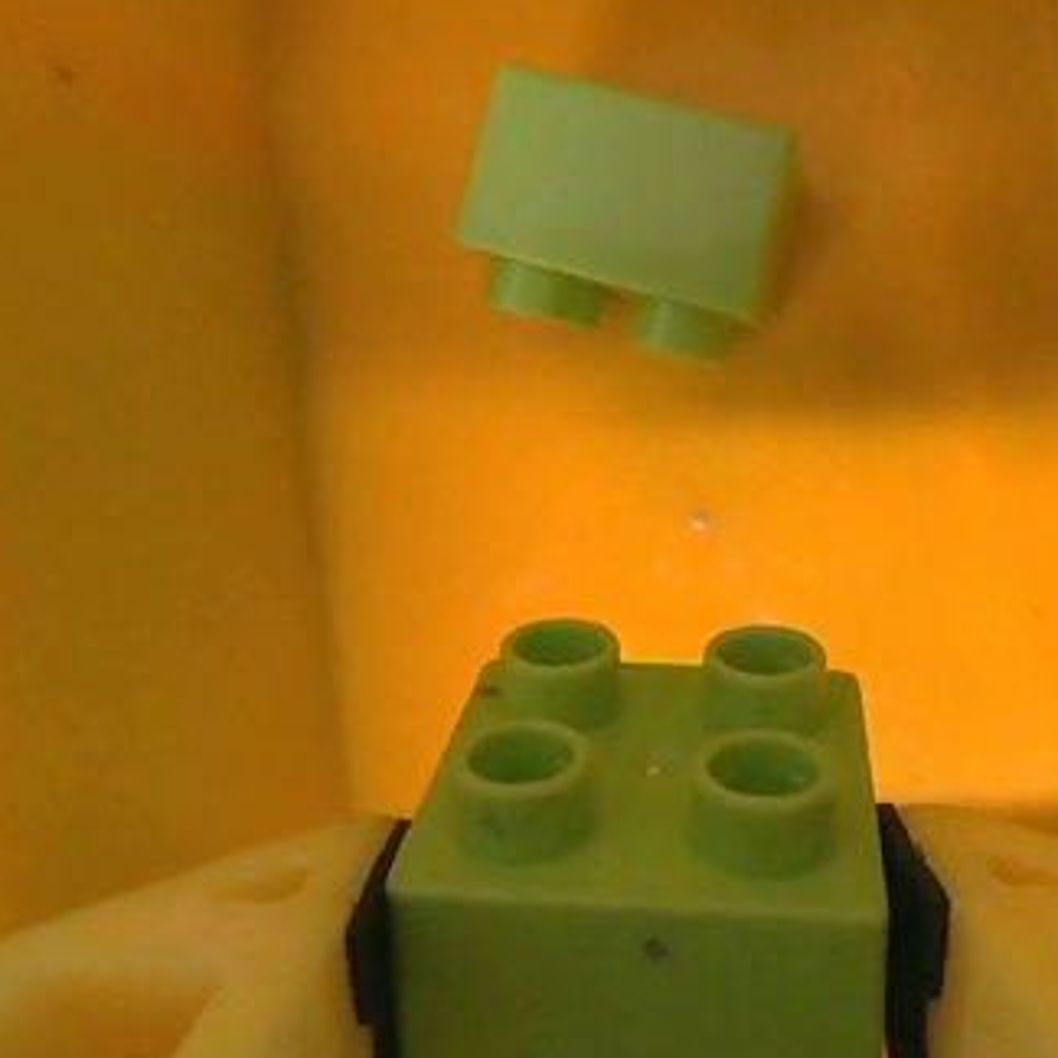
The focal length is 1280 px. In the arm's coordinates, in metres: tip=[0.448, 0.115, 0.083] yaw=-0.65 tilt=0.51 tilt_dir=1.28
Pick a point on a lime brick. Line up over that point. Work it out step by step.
Lime brick: pixel (638, 906)
Spot straight below the gripper: (646, 870)
Offset right in the image ≈ 0.003 m
Offset up in the image ≈ 0.003 m
Image right, in the arm's axes = (cos(yaw), sin(yaw)) = (cos(-0.65), sin(-0.65)) = (0.796, -0.605)
Image up, in the arm's axes = (-sin(yaw), cos(yaw)) = (0.605, 0.796)
Move = offset right × image right + offset up × image up = 0.003 × (0.796, -0.605) + 0.003 × (0.605, 0.796) = (0.004, 0.001) m
New position = tip + move = (0.448, 0.115) + (0.004, 0.001) = (0.452, 0.116) m
Length of the move = √(0.004² + 0.001²) = 0.004 m
Already lined up (within 0.02 m)? 0.004 < 0.02, so yes
